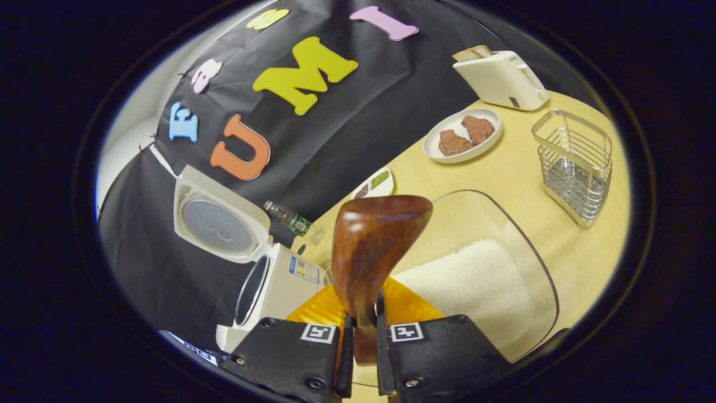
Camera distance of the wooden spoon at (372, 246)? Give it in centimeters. 7 centimeters
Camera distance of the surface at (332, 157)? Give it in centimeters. 72 centimeters
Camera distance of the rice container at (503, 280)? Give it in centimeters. 13 centimeters
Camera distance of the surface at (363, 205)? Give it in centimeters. 7 centimeters
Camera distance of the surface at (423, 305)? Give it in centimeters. 9 centimeters
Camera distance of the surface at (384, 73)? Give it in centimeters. 51 centimeters
